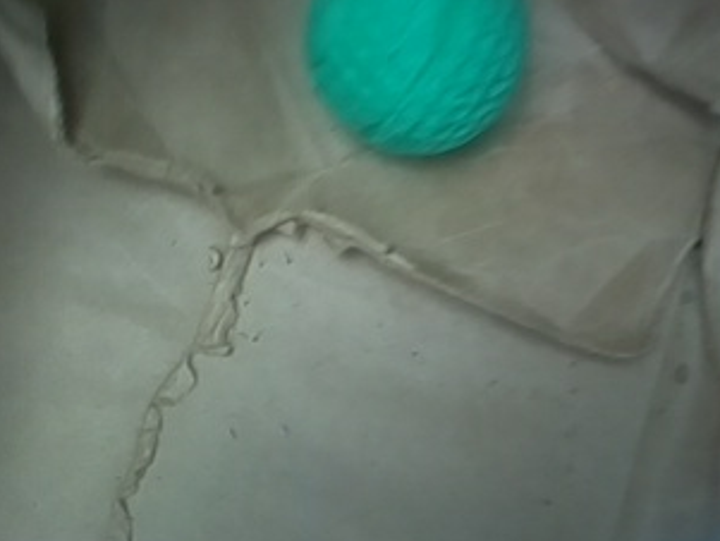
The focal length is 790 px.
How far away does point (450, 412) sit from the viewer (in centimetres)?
15.9

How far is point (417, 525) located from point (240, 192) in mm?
75

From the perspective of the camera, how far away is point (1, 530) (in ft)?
0.490

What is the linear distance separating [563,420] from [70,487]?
99 mm

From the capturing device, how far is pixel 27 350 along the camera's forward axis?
15.6 cm

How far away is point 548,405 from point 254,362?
0.198 feet

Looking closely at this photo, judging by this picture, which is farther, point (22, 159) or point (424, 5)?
point (22, 159)

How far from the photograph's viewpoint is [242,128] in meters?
0.162

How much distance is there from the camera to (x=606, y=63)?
0.560 feet

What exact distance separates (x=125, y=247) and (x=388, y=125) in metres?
0.060

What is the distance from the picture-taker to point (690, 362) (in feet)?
0.523

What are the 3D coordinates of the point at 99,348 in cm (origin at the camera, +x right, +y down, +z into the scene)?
(-5.2, 1.5, 15.8)

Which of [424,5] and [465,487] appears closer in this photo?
[424,5]

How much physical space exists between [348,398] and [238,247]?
37mm

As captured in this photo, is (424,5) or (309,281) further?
(309,281)

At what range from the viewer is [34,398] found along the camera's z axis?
0.155 m

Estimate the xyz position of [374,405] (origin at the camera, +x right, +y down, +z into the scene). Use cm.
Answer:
(0.3, 2.7, 15.9)

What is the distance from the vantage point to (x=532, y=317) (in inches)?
5.97

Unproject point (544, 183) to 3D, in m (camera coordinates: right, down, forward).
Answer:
(0.037, -0.018, 0.162)

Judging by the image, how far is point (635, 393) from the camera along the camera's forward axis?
0.160 meters

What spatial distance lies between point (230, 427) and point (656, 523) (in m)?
0.088
